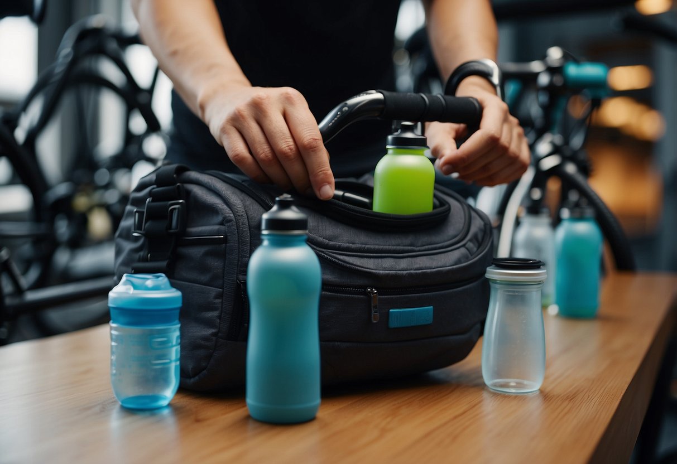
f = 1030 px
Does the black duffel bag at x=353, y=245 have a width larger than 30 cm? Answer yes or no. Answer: Yes.
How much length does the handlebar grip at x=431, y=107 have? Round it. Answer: About 10 cm, I think.
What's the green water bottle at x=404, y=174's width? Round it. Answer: I'd say 6 cm.
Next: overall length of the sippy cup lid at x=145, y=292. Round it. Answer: 6 cm.
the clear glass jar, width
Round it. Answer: I'd estimate 6 cm.
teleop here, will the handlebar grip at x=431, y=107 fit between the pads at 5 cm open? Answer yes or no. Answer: Yes.
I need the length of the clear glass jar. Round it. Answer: My estimate is 13 cm.
